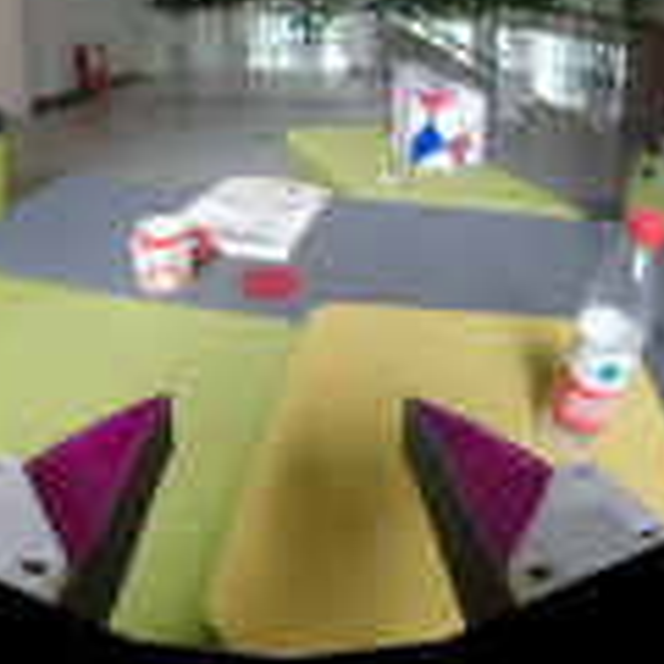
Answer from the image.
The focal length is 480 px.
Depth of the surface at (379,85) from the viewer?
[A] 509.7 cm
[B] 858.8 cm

[A]

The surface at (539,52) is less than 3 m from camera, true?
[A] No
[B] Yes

[A]

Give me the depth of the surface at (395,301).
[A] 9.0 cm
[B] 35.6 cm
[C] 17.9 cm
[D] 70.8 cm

[D]

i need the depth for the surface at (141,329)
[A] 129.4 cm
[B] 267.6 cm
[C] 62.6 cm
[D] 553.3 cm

[C]

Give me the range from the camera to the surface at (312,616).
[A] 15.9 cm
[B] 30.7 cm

[B]

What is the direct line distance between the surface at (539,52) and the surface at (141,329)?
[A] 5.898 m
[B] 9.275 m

[A]

